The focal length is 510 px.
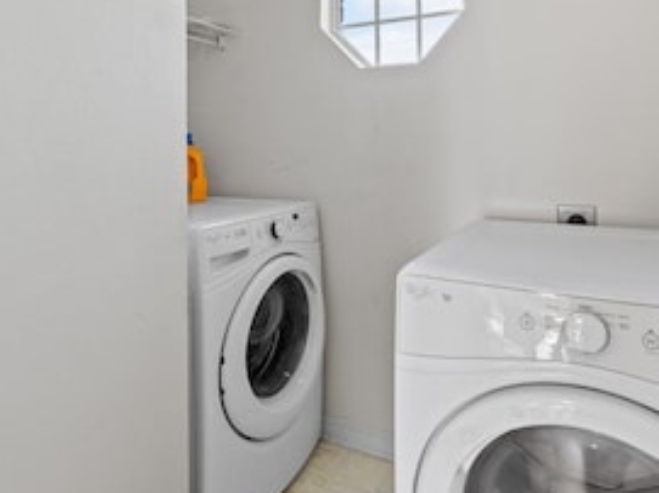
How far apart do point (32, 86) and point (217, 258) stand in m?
0.67

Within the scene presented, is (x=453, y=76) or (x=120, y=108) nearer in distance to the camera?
(x=120, y=108)

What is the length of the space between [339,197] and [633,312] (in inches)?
50.8

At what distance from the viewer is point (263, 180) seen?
2154mm

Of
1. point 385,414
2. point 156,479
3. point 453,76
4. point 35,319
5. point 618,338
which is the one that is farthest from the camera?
point 385,414

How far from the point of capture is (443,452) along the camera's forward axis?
99 cm

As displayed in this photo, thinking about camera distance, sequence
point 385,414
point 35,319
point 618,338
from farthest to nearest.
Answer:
1. point 385,414
2. point 35,319
3. point 618,338

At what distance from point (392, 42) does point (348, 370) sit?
130 cm

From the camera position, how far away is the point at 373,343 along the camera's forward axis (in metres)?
2.03

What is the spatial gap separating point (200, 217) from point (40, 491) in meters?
0.77

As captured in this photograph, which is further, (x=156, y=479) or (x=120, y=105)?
(x=156, y=479)

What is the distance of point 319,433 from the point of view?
2.18 metres

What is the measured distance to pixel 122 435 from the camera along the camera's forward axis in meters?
1.28

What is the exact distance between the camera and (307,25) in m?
1.93

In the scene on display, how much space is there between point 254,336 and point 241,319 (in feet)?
0.86

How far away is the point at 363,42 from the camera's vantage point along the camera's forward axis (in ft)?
6.34

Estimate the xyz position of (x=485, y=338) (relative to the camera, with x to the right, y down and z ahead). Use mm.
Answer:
(280, 147, 934)

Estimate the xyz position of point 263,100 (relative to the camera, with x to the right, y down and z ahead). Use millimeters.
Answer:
(-270, -642, 2077)

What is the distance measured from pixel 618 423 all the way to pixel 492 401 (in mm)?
193

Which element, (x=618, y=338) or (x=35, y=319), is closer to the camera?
(x=618, y=338)

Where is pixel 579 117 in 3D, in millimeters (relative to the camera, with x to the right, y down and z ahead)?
(807, -426, 1536)

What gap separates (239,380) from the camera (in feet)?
5.24

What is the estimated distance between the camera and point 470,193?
175cm
